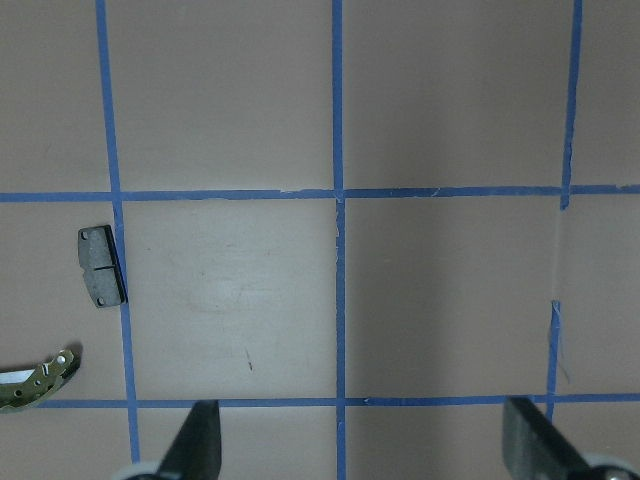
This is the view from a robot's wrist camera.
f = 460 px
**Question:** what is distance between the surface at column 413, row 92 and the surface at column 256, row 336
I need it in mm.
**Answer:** 313 millimeters

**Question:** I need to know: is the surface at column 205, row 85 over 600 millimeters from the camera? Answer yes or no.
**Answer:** no

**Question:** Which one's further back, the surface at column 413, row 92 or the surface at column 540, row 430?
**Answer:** the surface at column 413, row 92

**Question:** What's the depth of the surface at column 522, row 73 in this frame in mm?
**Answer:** 477 millimeters

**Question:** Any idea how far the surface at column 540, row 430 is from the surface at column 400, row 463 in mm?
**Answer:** 473 millimeters

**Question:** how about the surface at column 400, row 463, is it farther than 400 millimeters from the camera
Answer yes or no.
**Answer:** yes

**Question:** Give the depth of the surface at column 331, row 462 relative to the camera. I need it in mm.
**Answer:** 542 millimeters

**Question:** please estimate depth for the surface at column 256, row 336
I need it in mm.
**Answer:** 518 millimeters

